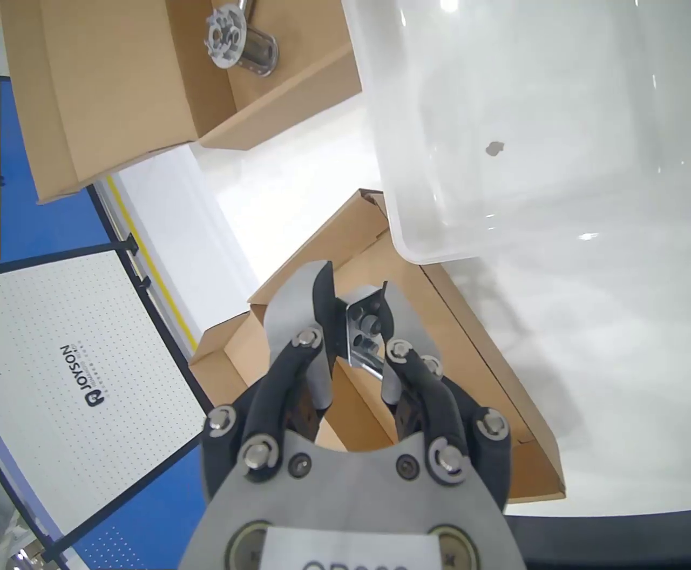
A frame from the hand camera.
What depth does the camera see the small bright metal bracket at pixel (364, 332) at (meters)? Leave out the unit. 0.131
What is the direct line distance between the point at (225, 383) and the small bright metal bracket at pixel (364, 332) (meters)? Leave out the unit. 0.399
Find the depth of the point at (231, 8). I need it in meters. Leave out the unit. 0.234
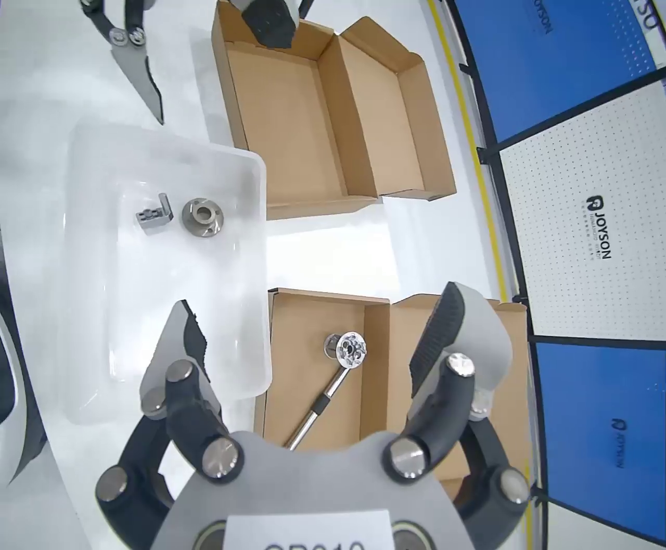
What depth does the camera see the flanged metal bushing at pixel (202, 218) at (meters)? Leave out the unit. 0.353
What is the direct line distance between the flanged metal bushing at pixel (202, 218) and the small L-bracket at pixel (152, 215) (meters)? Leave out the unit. 0.060
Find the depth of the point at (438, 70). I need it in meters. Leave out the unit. 1.644
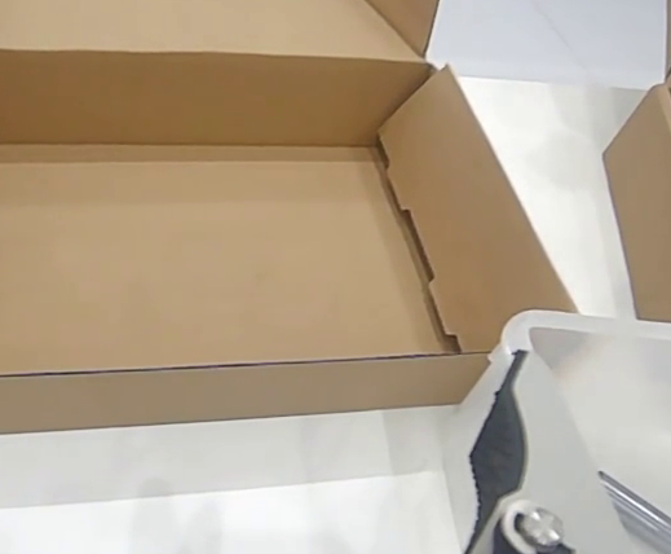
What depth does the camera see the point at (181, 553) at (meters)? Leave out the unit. 0.267
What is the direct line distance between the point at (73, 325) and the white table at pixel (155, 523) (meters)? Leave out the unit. 0.116
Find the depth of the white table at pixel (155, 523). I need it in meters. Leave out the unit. 0.271
